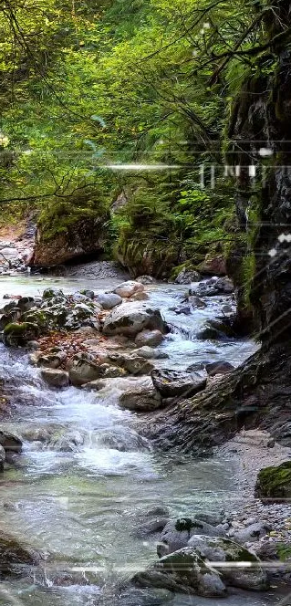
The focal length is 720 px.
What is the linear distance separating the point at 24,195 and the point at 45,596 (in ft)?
15.1

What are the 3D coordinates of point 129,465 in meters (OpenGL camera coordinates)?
(-0.15, -1.61, -7.14)

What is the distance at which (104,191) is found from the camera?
16334mm

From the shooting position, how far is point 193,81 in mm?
11301

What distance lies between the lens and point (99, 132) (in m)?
12.5

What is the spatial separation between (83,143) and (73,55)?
205cm

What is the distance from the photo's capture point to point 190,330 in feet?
39.8

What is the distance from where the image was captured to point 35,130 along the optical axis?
42.0ft

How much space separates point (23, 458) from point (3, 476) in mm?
565

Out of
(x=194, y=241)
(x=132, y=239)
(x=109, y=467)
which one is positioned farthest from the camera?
(x=132, y=239)

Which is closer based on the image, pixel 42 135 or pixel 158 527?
pixel 158 527

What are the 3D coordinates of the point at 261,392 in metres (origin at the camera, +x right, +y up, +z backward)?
(1.23, -0.95, -7.63)

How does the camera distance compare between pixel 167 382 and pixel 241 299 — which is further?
pixel 241 299

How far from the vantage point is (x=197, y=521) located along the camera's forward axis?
16.7ft

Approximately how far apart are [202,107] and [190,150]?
1.57m

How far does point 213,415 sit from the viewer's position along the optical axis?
7.78m

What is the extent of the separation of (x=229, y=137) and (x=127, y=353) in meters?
3.96

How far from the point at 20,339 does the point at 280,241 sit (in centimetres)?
544

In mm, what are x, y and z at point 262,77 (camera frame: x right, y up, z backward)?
(1282, 2475, -8022)

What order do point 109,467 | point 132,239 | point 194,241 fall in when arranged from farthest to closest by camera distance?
point 132,239 > point 194,241 > point 109,467

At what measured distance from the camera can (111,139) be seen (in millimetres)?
13146

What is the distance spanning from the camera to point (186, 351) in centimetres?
1130

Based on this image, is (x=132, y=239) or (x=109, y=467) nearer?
(x=109, y=467)
